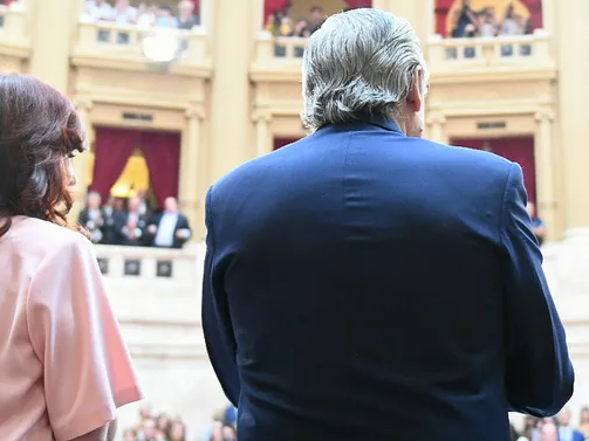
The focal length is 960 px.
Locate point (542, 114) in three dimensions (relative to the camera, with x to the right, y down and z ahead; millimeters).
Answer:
(4127, -1775, 15688)

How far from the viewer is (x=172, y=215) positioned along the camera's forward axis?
15.1 meters

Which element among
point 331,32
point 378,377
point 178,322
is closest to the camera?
point 378,377

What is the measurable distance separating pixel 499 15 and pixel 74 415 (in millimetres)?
16182

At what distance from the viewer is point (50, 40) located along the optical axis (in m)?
15.7

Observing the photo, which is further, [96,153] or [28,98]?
[96,153]

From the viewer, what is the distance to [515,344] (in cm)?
172

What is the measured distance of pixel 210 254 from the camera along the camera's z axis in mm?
1989

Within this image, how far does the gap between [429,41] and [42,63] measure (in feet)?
20.6

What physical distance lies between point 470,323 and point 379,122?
454 millimetres

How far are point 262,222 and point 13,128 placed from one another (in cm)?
59

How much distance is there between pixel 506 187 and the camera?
1722mm

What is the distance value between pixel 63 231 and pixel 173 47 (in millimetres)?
14412

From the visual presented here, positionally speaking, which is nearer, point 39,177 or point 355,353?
point 355,353

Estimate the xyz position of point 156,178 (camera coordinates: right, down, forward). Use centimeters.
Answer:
(-230, -71, 1649)

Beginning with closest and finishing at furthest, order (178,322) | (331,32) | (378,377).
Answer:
1. (378,377)
2. (331,32)
3. (178,322)

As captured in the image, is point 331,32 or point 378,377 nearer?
point 378,377

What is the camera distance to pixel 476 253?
5.51 feet

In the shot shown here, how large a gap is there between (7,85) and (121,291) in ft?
41.0

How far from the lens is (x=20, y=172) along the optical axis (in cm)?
202

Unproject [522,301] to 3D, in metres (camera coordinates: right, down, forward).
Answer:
(0.41, 0.15, 1.70)

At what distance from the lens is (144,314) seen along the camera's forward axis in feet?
46.7

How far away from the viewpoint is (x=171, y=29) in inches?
637
